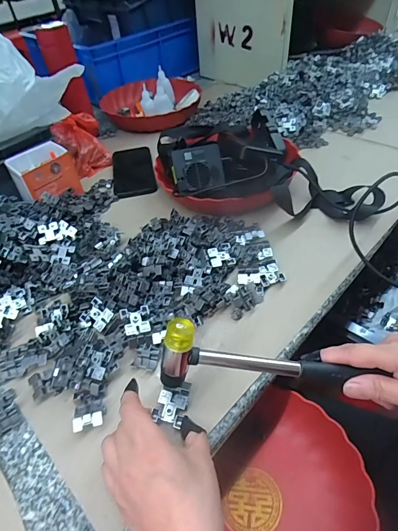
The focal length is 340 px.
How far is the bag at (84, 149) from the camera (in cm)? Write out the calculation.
Endpoints: (70, 115), (100, 170)
Actual size ≈ 12.8 cm
Size in the image = √((100 − 70)² + (170 − 115)²) = 63 px
Depth = focal length × actual size / size in the image = 340 × 12.8 / 63 = 69.1 cm
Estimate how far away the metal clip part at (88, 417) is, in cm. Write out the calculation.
Endpoints: (72, 420), (103, 420)
Actual size ≈ 3.1 cm
Size in the image = 103 − 72 = 31 px
Depth = focal length × actual size / size in the image = 340 × 3.1 / 31 = 34.0 cm
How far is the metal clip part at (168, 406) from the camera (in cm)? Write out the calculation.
Endpoints: (185, 383), (171, 426)
Actual size ≈ 4.5 cm
Size in the image = √((185 − 171)² + (426 − 383)²) = 45 px
Depth = focal length × actual size / size in the image = 340 × 4.5 / 45 = 34.0 cm
